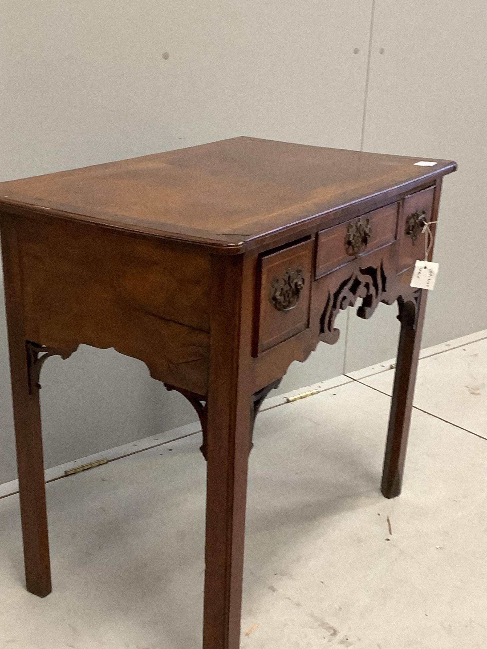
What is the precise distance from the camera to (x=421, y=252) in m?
1.73

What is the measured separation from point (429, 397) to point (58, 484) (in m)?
1.18

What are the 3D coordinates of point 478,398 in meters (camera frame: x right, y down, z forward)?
(0.72, 0.23, 2.52)

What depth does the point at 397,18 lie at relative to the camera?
2350 mm

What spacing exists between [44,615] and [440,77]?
6.33 ft

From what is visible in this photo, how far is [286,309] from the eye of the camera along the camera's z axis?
1249 millimetres

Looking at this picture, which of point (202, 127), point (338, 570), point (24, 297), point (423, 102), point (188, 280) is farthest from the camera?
point (423, 102)

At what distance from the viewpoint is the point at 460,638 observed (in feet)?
4.99

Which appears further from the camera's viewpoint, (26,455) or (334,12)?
(334,12)

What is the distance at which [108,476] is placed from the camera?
199cm

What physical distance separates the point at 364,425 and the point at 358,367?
401mm

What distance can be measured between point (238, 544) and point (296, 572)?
423 millimetres

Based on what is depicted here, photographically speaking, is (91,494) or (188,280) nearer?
(188,280)

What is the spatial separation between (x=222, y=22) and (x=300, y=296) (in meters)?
0.98

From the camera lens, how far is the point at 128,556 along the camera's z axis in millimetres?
1706

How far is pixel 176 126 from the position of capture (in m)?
1.97

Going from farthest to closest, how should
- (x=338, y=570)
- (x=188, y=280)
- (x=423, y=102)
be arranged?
(x=423, y=102)
(x=338, y=570)
(x=188, y=280)

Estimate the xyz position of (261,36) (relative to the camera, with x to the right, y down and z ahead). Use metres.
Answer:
(0.04, -0.73, 2.06)

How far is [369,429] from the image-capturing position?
7.47 ft

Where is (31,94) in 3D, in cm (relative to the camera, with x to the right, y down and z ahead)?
(-45, -49, 172)

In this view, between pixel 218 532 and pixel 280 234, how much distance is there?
1.59ft

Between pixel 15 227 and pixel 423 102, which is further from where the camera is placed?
pixel 423 102

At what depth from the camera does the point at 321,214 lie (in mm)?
1244
